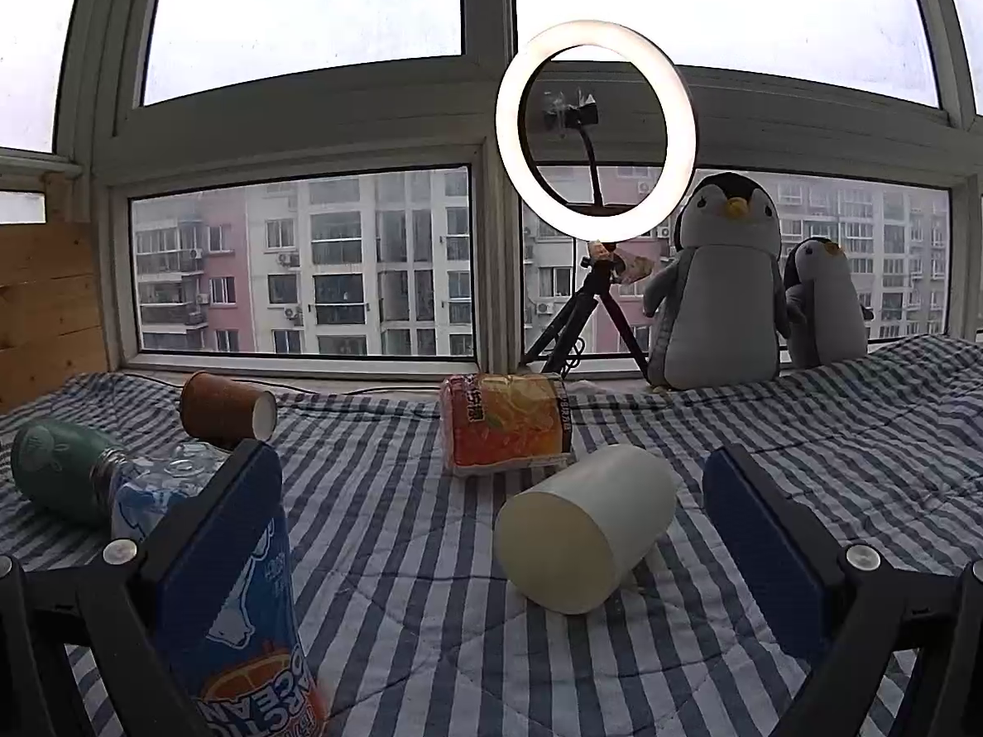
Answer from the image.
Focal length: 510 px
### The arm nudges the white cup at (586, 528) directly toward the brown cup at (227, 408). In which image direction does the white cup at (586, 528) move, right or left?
left

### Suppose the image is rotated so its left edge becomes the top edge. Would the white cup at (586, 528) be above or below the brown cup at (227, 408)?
below

